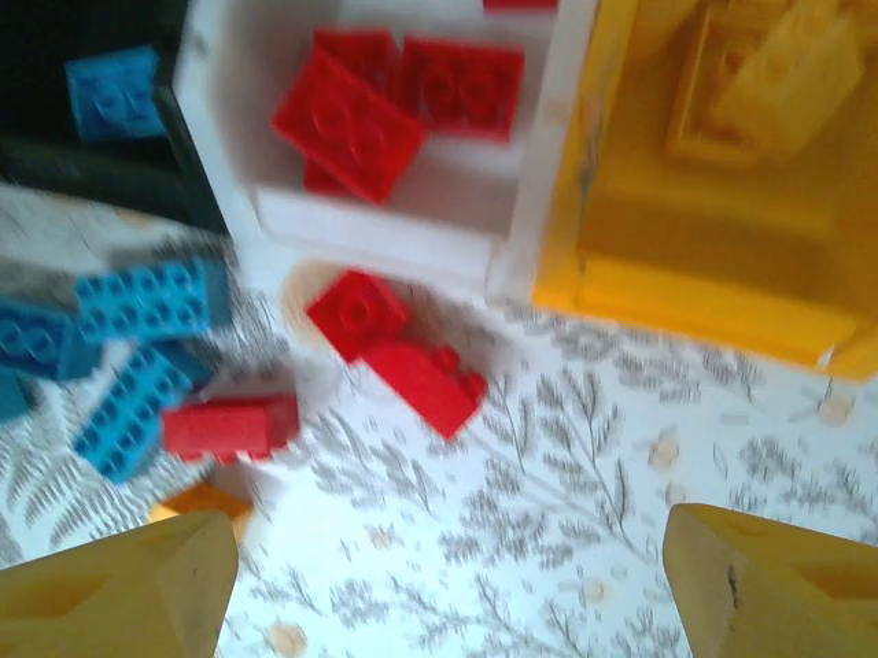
As the camera sees it, on which side, left or right, is the red lego at 461,88 free to be touched without a sideways swipe also catching the yellow brick at 788,89? Left
After mirroring the image left-to-right, is the yellow brick at 788,89 on the left or right side? Left
To help someone find the blue brick at 179,298, should I tell them to look right of the red lego at 461,88 in the image? No
